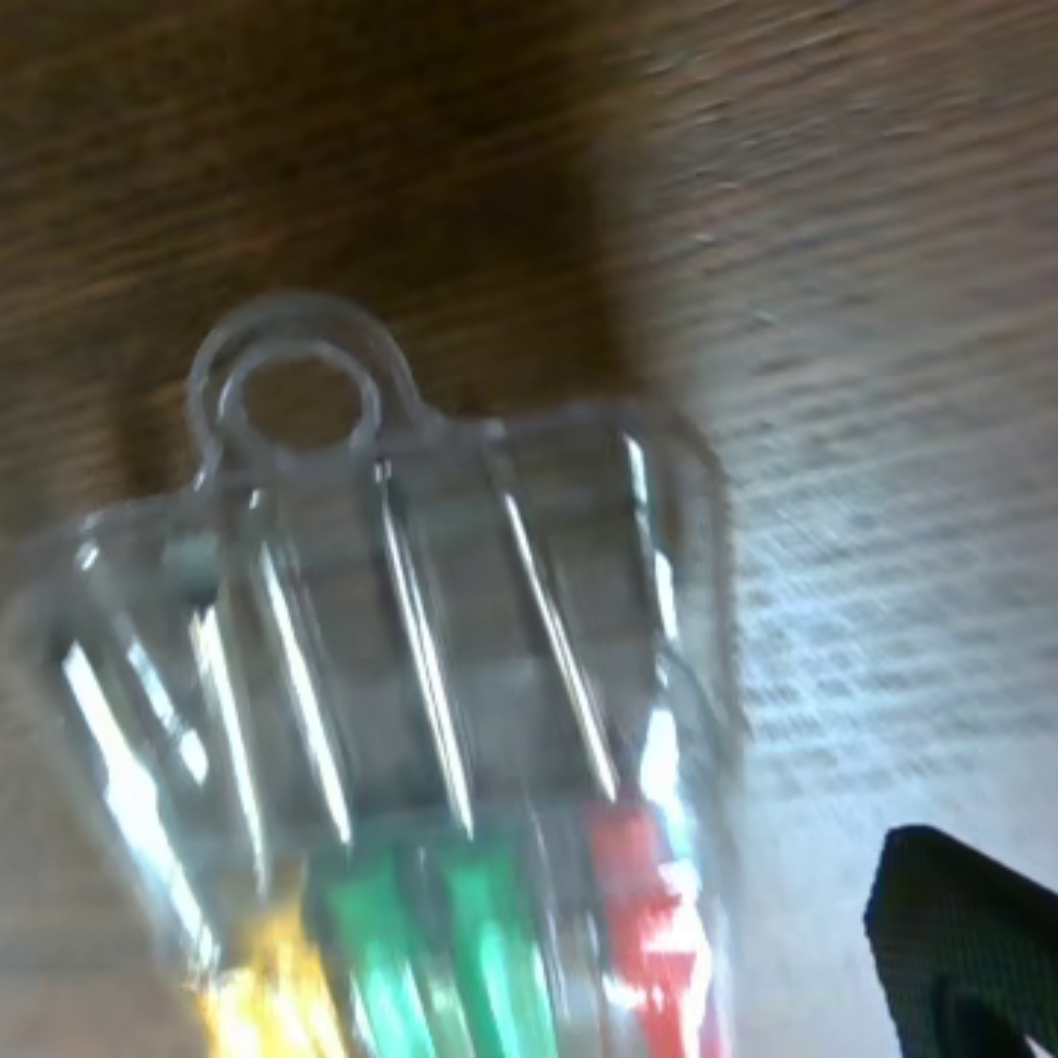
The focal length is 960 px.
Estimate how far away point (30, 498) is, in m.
0.108
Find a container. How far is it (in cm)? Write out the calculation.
Pixel: (371, 648)
Edge pixels: (22, 675), (721, 675)
Apparent span = 721 - 22 = 699 px
Actual span: about 8.9 cm
Distance = focal length * actual span / apparent span = 960 * 8.9 / 699 = 12.2 cm
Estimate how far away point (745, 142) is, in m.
0.092
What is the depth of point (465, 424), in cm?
10.5
